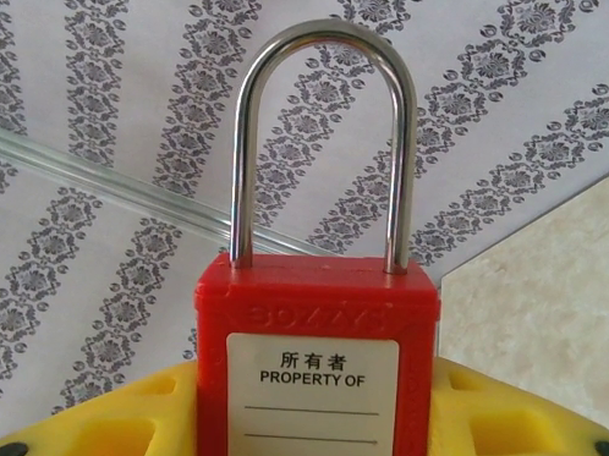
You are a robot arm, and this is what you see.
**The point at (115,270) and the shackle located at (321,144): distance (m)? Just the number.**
0.365

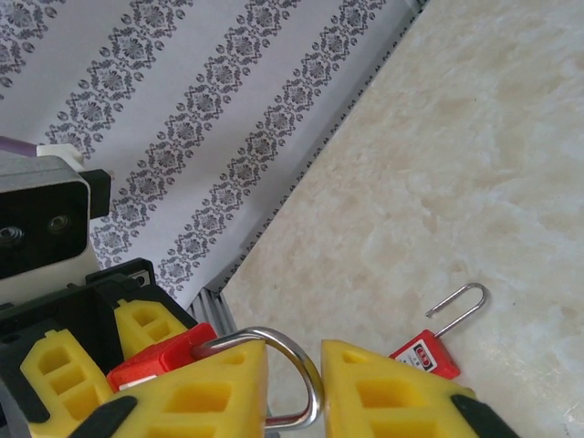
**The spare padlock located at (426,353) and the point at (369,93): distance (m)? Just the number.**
0.471

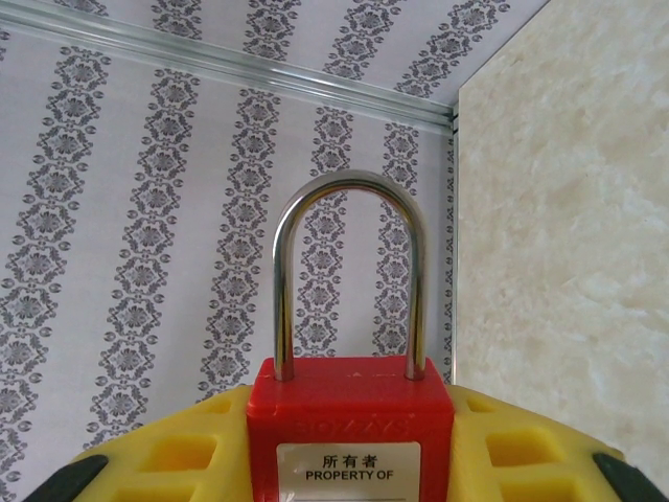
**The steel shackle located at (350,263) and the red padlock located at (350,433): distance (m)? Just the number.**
0.625

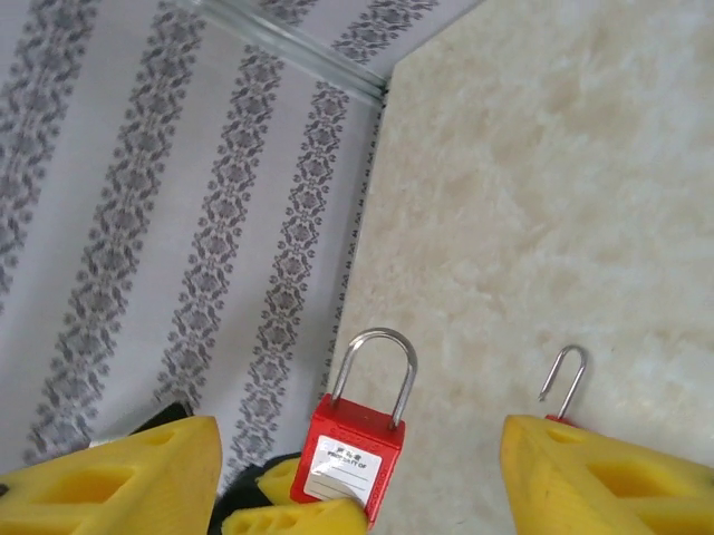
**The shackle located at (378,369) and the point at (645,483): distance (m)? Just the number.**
0.524

